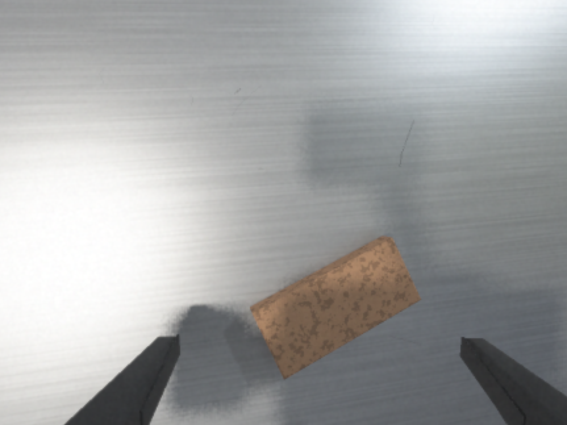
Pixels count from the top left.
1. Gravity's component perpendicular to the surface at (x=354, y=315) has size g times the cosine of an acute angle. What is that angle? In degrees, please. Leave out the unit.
0
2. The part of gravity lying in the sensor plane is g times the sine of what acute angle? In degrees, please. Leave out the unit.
11
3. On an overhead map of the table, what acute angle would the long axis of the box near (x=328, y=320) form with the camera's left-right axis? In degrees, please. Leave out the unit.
26
